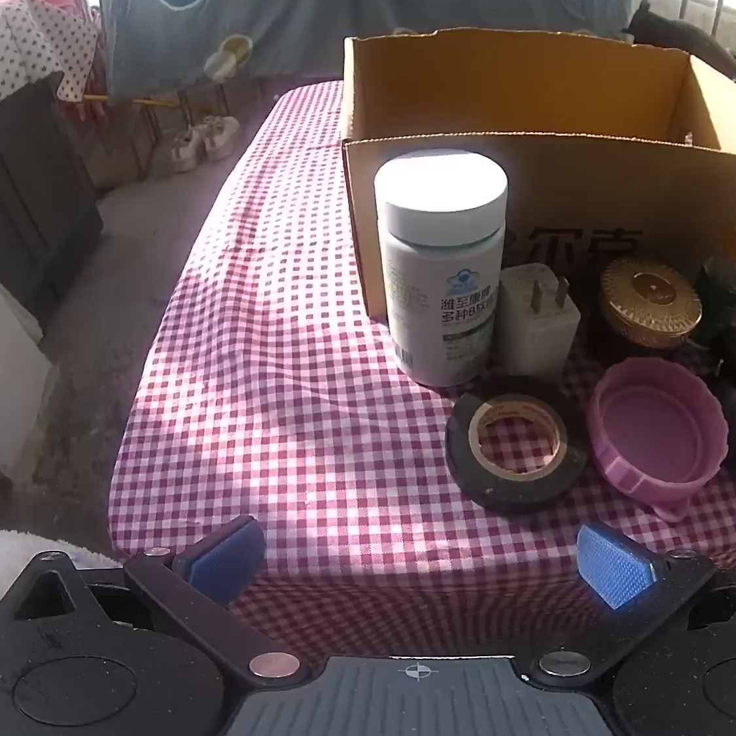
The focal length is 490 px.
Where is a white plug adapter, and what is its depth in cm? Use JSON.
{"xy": [540, 324], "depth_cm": 20.4}
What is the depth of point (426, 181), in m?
0.167
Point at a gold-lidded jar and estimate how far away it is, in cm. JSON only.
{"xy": [648, 304], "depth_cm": 21.3}
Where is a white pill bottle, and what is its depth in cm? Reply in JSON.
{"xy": [442, 271], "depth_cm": 17.8}
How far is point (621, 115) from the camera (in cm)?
35.1
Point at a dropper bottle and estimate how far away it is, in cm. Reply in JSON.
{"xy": [733, 265], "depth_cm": 20.8}
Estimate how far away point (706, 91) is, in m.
0.295
